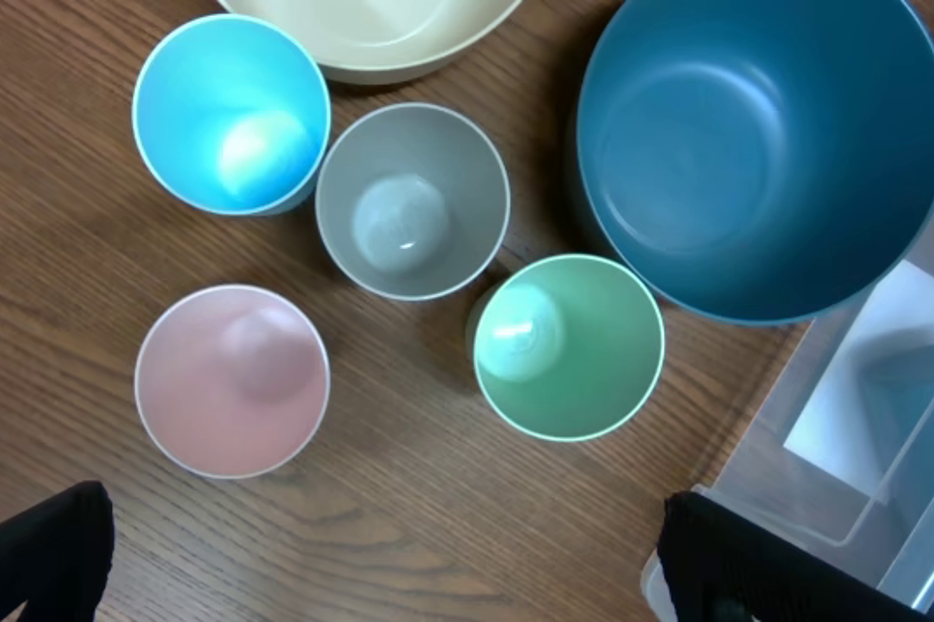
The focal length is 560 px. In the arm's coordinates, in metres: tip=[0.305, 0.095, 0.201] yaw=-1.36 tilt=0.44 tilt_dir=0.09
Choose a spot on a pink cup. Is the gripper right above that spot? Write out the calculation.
Pink cup: at (234, 377)
Going straight down, the gripper lands at: (370, 366)
Gap right in the picture ≈ -0.072 m
Gap up in the picture ≈ -0.005 m
Picture right, in the arm's axes = (cos(yaw), sin(yaw)) = (cos(-1.36), sin(-1.36)) = (0.209, -0.978)
Picture up, in the arm's axes = (-sin(yaw), cos(yaw)) = (0.978, 0.209)
Move = gap right · picture right + gap up · picture up = -0.072 · (0.209, -0.978) + (-0.005) · (0.978, 0.209) = (-0.020, 0.069) m
New position = tip + move = (0.305, 0.095) + (-0.020, 0.069) = (0.285, 0.164) m
Length of the move = √((-0.020)² + 0.069²) = 0.072 m
Lined up (within 0.02 m)? 0.072 ≥ 0.02, so no
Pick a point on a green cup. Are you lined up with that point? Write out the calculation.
Green cup: at (564, 327)
Going straight down, the gripper lands at: (370, 366)
Gap right in the picture ≈ 0.105 m
Gap up in the picture ≈ 0.022 m
Picture right, in the arm's axes = (cos(yaw), sin(yaw)) = (cos(-1.36), sin(-1.36)) = (0.209, -0.978)
Picture up, in the arm's axes = (-sin(yaw), cos(yaw)) = (0.978, 0.209)
Move = gap right · picture right + gap up · picture up = 0.105 · (0.209, -0.978) + 0.022 · (0.978, 0.209) = (0.043, -0.098) m
New position = tip + move = (0.305, 0.095) + (0.043, -0.098) = (0.348, -0.003) m
Length of the move = √(0.043² + (-0.098)²) = 0.107 m
Lined up (within 0.02 m)? 0.107 ≥ 0.02, so no
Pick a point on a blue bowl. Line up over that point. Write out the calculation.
Blue bowl: at (760, 106)
Going straight down, the gripper lands at: (370, 366)
Gap right in the picture ≈ 0.213 m
Gap up in the picture ≈ 0.144 m
Picture right, in the arm's axes = (cos(yaw), sin(yaw)) = (cos(-1.36), sin(-1.36)) = (0.209, -0.978)
Picture up, in the arm's axes = (-sin(yaw), cos(yaw)) = (0.978, 0.209)
Move = gap right · picture right + gap up · picture up = 0.213 · (0.209, -0.978) + 0.144 · (0.978, 0.209) = (0.185, -0.178) m
New position = tip + move = (0.305, 0.095) + (0.185, -0.178) = (0.490, -0.083) m
Length of the move = √(0.185² + (-0.178)²) = 0.257 m
Already lined up (within 0.02 m)? 0.257 ≥ 0.02, so no
